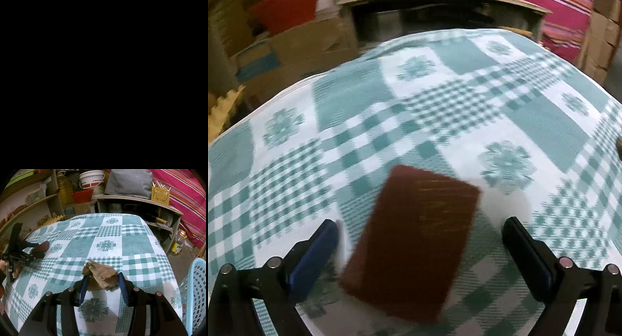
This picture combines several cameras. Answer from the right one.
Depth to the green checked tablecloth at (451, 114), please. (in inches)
6.5
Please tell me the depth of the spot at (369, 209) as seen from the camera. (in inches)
4.7
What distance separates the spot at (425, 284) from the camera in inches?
3.4
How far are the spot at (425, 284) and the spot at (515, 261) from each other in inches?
1.9
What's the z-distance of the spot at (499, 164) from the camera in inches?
5.3
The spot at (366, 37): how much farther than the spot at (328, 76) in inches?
15.8
